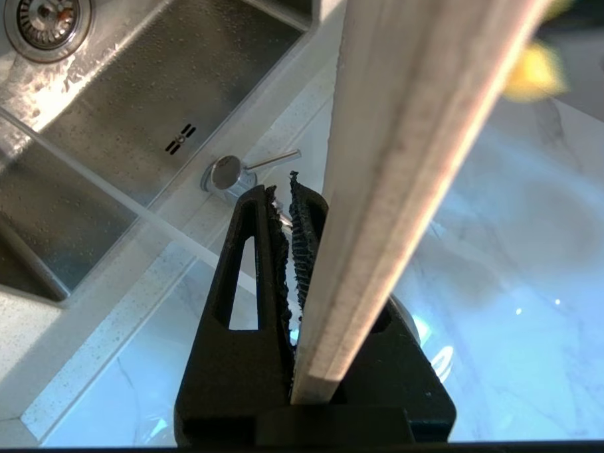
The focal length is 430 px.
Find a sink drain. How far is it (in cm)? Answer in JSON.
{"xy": [47, 3], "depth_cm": 49.1}
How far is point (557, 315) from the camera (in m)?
0.539
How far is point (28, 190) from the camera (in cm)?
56.1
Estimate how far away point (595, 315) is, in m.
0.535
